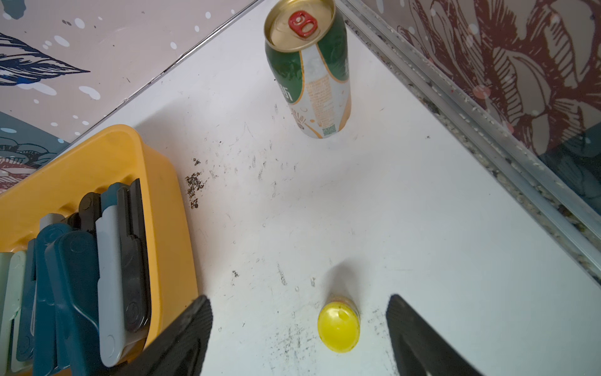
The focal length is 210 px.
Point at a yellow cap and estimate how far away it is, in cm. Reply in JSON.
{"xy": [339, 320], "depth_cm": 16.6}
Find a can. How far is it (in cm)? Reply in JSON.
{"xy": [305, 30], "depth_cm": 15.0}
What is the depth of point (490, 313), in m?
0.170
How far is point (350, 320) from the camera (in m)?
0.164
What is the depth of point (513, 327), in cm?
16.4
